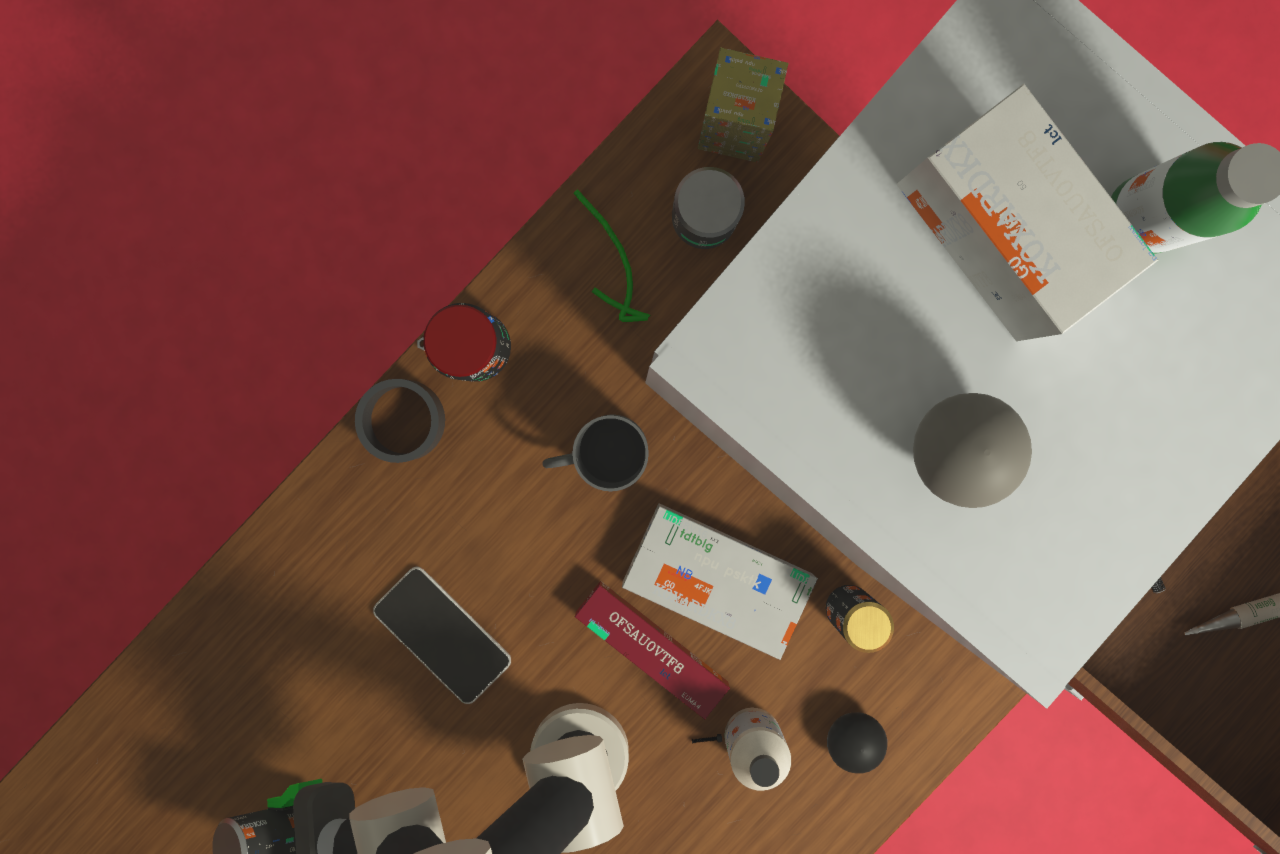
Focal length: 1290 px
The segment joining the jar at (x=466, y=343) and the bottle at (x=757, y=749) has a length of 0.52 m.
In camera coordinates, the ball at (x=972, y=450) has a depth of 0.71 m.
The depth of the surface at (x=827, y=109) minus the depth of the bottle at (x=757, y=749) comes out to 0.73 m.
Relative to the camera, the jar at (x=466, y=343) sits at a depth of 1.32 m.
The camera sees the surface at (x=350, y=628) at a depth of 1.47 m.
The surface at (x=414, y=231) is more remote from the camera than the surface at (x=1046, y=669) by 1.30 m.
The actual distance between the surface at (x=827, y=109) and the ball at (x=972, y=450) is close to 1.46 m.
The distance from the camera to the surface at (x=698, y=830) comes out to 1.47 m.
